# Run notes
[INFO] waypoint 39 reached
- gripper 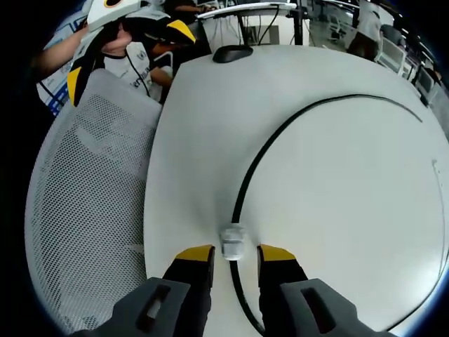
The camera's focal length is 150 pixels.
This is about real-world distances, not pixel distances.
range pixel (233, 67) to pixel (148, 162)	9.9 inches.
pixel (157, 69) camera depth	21.7 inches.
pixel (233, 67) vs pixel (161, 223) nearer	Pixel (161, 223).
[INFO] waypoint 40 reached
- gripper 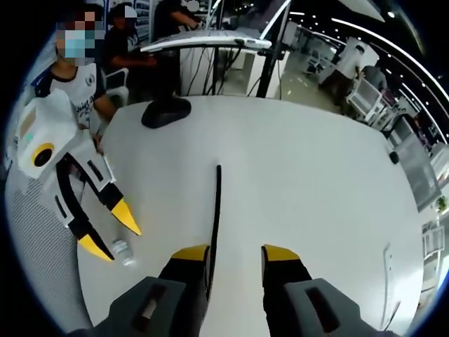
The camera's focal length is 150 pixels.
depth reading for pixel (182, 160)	8.4 inches.
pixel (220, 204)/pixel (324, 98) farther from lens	Pixel (324, 98).
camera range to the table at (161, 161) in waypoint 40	8.2 inches.
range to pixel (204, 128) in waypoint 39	7.4 inches.
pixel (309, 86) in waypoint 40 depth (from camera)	97.3 inches.
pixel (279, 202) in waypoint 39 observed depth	5.1 inches.
